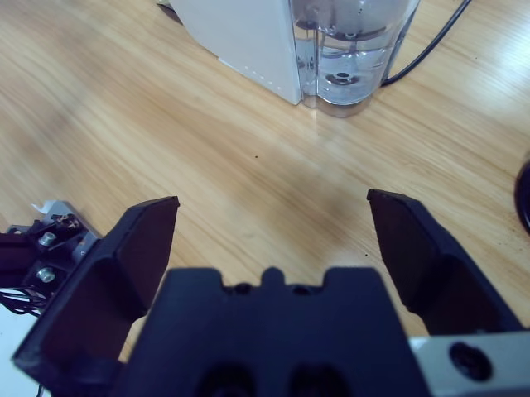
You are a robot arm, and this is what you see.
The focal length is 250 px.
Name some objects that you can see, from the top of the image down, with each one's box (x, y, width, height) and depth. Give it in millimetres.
- white coffee machine: [170, 0, 249, 116]; 193 mm
- black round object: [325, 72, 34, 13]; 213 mm
- black round object: [450, 342, 43, 39]; 47 mm

